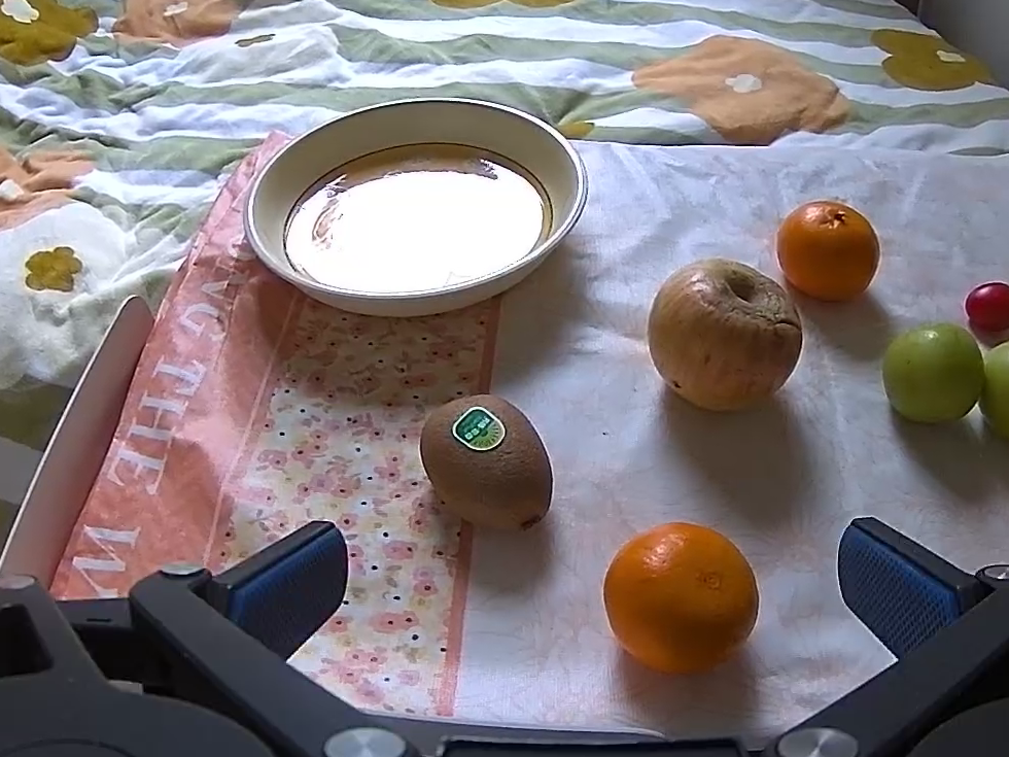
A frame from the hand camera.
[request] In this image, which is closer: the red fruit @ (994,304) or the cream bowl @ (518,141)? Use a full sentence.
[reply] Between the red fruit @ (994,304) and the cream bowl @ (518,141), the one closer to the camera is the red fruit.
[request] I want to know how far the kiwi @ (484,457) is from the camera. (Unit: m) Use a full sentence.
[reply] The distance from the camera to the kiwi @ (484,457) is 0.304 metres.
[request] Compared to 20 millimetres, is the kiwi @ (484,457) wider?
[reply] Yes.
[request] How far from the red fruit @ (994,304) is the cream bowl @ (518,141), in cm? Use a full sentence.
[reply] The cream bowl @ (518,141) and the red fruit @ (994,304) sit about 31.6 centimetres from each other.
